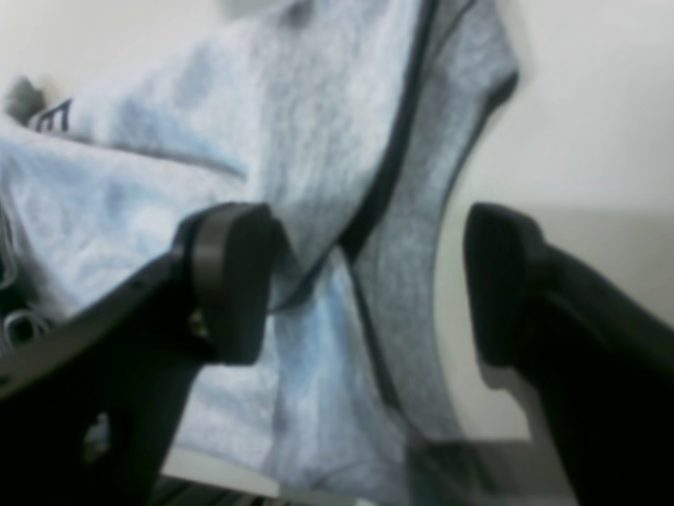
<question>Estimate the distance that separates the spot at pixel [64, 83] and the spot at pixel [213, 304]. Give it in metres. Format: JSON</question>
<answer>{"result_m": 0.218}</answer>
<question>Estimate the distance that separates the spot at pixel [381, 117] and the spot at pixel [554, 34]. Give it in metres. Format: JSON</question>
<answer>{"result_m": 0.051}</answer>
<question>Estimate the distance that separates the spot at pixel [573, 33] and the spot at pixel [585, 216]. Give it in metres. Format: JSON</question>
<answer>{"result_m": 0.048}</answer>
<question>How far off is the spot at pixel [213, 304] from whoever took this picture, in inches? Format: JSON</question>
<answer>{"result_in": 3.2}</answer>
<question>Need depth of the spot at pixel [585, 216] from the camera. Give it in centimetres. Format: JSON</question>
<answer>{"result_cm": 9.9}</answer>
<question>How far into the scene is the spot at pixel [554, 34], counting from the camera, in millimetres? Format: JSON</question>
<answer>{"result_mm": 99}</answer>
